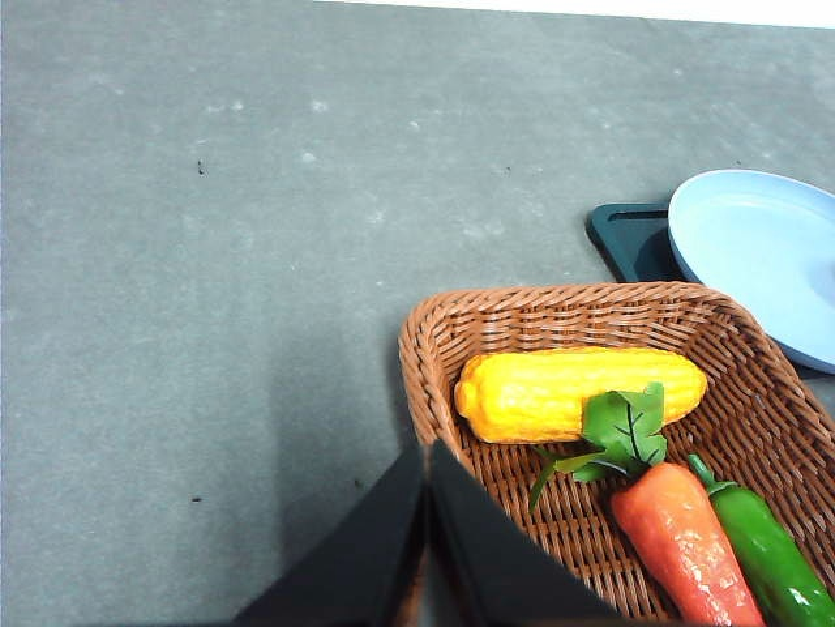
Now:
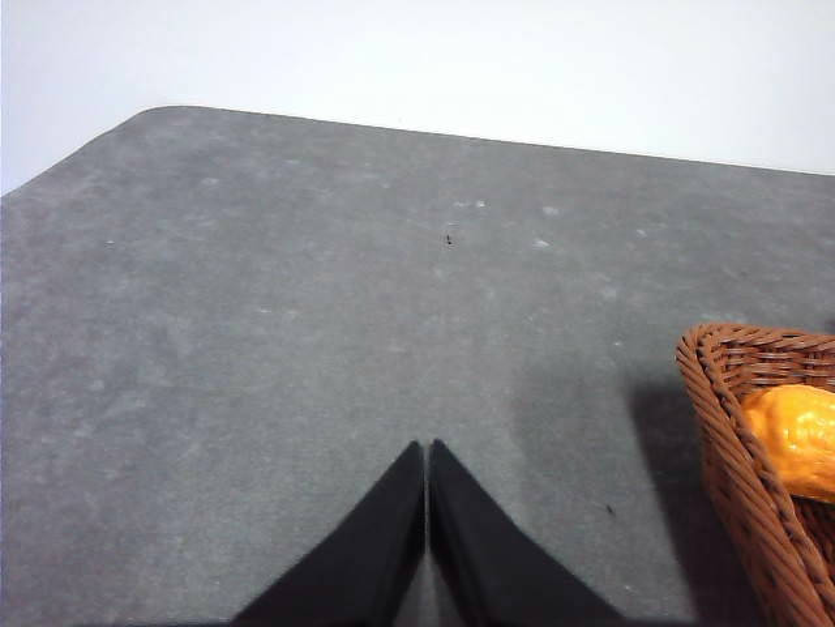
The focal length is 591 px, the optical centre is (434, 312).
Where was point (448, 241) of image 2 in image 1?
[199, 169]
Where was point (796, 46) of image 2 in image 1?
out of view
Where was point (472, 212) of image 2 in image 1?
[228, 120]
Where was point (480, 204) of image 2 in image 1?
[238, 106]
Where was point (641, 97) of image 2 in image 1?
out of view
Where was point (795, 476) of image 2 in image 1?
[501, 437]
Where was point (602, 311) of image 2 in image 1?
[366, 244]
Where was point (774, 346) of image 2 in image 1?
[494, 309]
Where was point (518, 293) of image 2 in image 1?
[279, 234]
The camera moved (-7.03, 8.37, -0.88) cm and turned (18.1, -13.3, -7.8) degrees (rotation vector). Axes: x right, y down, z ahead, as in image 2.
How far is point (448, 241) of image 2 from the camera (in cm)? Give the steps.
In image 1: (199, 169)
Lens distortion: small
Without the rotation = (199, 169) rotated by (-18.1, 13.3, 7.8) degrees = (359, 343)
Disparity in y = 343 − 241 = 102 px
Pixels from centre = 343 − 312 = 31 px
Depth = (focal length × move down − pixels from centre × move ahead) ÷ disparity = (591 × 8.37 − 31 × (-0.88)) ÷ 102 = (4946.67 − (-27.28)) ÷ 102 = 4973.95 ÷ 102 = 48.8 cm
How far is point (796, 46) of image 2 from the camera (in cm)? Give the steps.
In image 1: out of view, so can't triangulate
Estimated depth ≈ 66.7 cm
